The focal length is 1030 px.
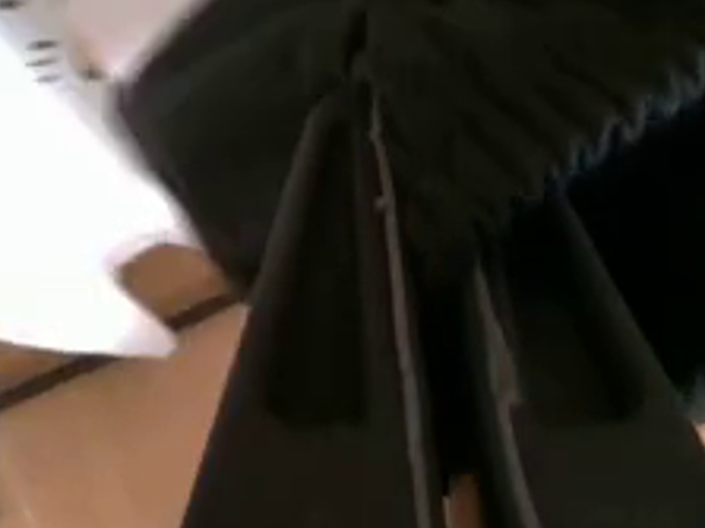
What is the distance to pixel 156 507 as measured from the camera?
119.1 centimetres

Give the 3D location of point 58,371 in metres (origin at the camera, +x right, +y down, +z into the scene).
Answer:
(-0.345, 0.123, 1.223)

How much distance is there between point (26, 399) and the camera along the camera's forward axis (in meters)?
1.22

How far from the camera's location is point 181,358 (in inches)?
48.58

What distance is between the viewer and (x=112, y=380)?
4.033ft

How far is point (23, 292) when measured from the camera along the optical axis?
23.58 inches

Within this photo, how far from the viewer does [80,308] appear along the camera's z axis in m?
0.71

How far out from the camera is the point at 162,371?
1.23 metres

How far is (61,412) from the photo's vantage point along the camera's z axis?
1220 millimetres

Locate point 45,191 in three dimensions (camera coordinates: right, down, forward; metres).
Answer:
(-0.173, -0.042, 0.578)

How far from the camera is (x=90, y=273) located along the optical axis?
71.8 centimetres
